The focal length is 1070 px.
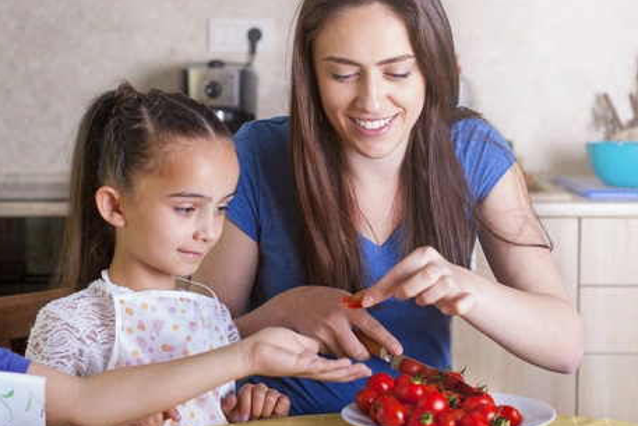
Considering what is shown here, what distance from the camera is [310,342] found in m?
1.23

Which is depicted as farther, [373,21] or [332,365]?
[373,21]

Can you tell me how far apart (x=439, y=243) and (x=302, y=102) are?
31cm

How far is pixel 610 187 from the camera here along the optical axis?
3.06 meters

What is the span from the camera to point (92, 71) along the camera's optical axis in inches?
136

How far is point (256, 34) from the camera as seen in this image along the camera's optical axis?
11.1 ft

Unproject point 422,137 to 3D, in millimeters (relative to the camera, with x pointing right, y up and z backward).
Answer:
(163, 119, -1687)

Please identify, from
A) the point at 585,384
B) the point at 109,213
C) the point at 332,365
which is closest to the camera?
the point at 332,365

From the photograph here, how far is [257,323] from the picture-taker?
1596 millimetres

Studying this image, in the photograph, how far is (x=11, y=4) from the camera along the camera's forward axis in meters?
3.45

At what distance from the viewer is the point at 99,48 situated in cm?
345

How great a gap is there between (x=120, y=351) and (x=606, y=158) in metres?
1.99

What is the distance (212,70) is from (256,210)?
1515 mm

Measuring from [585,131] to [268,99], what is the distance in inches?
40.4

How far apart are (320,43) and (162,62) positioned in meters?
1.92

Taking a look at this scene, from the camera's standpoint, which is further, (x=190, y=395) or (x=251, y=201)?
(x=251, y=201)

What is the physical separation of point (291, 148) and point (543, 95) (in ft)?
6.32

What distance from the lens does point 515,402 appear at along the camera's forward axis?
50.8 inches

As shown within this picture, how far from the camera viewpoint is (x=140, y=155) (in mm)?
1480

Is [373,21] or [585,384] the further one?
[585,384]

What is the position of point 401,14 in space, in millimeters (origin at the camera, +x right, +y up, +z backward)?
(122, 293, -1577)

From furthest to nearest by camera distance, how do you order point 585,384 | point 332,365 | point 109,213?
1. point 585,384
2. point 109,213
3. point 332,365

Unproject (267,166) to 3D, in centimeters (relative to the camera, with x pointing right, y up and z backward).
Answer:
(-9, 8, -177)
